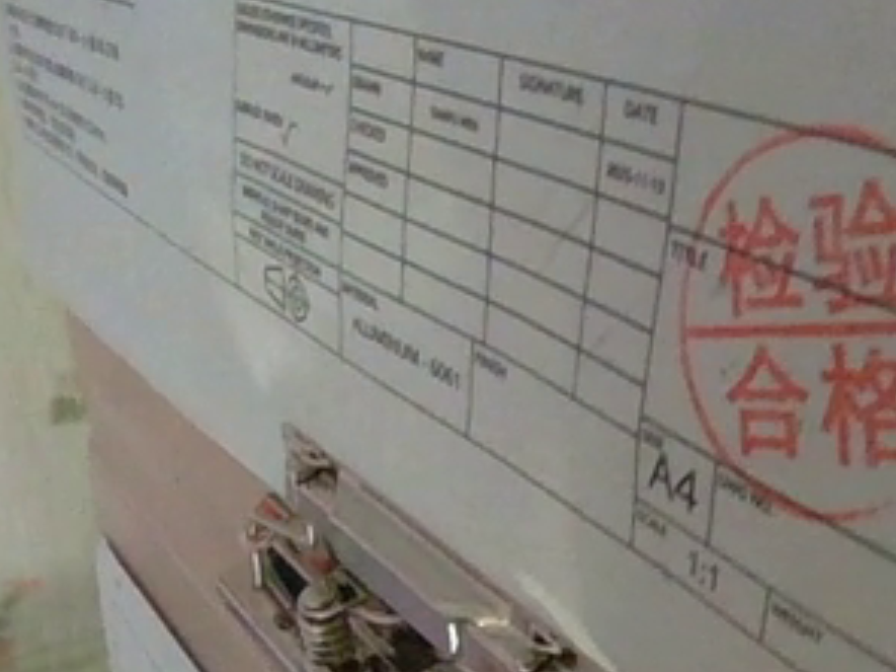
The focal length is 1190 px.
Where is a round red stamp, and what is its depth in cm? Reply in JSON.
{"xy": [833, 290], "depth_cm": 7.7}
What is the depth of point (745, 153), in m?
0.081
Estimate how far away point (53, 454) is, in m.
0.308
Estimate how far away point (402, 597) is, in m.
0.132
